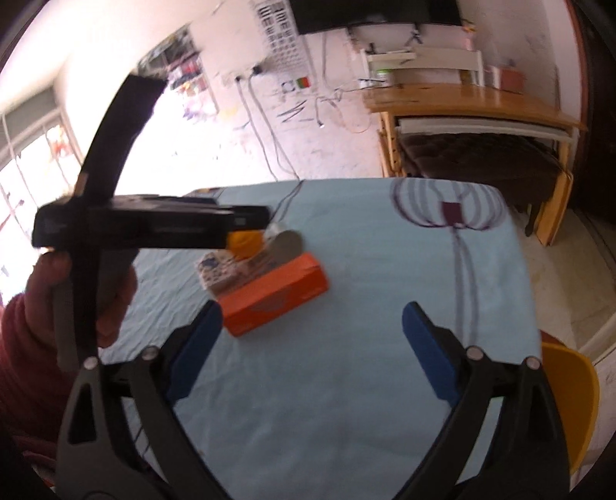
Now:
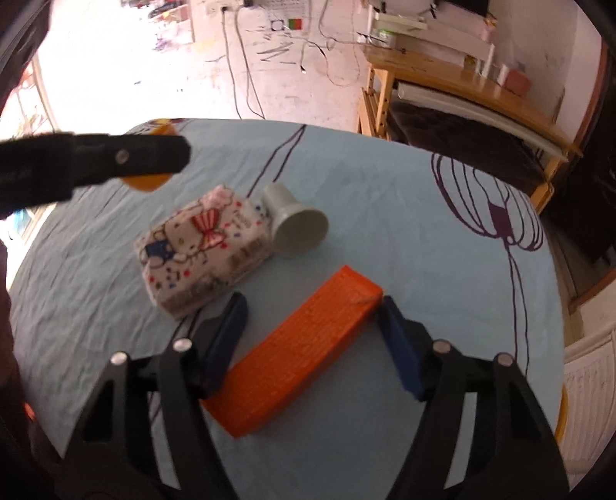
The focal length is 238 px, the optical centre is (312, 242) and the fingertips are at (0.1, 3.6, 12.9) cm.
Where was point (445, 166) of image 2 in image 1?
[404, 186]
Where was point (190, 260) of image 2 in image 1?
[228, 267]
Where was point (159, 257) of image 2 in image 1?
[210, 266]
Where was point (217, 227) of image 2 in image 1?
[242, 250]
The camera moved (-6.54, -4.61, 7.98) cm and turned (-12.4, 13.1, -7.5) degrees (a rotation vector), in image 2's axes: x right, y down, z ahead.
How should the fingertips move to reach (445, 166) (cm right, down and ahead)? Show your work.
Same point in image 1: (404, 186)
Lens distortion: too large to triangulate
Estimated depth ≈ 19.7 cm
Right of the camera ≈ 13.0 cm
Down from the camera ≈ -7.4 cm
Offset = (right, down, depth) − fingertips = (13.0, -7.4, 19.7) − (0.1, 3.6, 12.9) = (12.9, -11.0, 6.8) cm
Would closing now pinch that exact spot? no
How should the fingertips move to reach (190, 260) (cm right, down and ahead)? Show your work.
Same point in image 1: (228, 267)
Lens distortion: large, but it has little effect on this depth
With the camera's turn undone = (228, 267) rotated by (12.4, -13.1, 7.5) degrees = (160, 199)
Disparity in y = 199 − 260 = -61 px
Pixels from centre = 199 − 242 = -43 px
Depth = (focal length × move down − pixels from centre × move ahead) / disparity = (238 × (-4.61) − (-43) × 7.98) / (-61) = (-1097.18 − (-343.14)) / (-61) = -754.04 / (-61) = 12.4 cm
Right of the camera ≈ -7.0 cm
Down from the camera ≈ 1.0 cm
Offset = (right, down, depth) − fingertips = (-7.0, 1.0, 12.4) − (0.1, 3.6, 12.9) = (-7.1, -2.6, -0.5) cm
Would closing now pinch that exact spot? no
